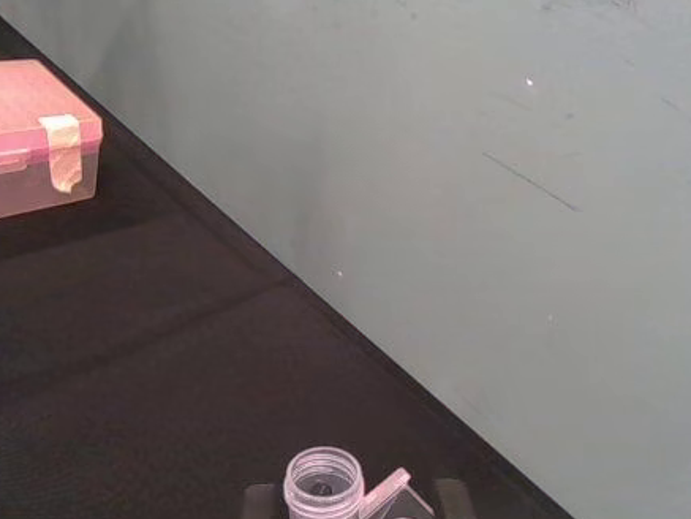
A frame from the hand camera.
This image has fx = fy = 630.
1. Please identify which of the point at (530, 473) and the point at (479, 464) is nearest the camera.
point at (479, 464)
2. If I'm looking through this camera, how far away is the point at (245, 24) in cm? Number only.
83.7
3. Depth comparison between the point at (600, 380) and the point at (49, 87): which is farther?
point at (600, 380)
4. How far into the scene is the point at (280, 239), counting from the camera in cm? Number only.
93.7
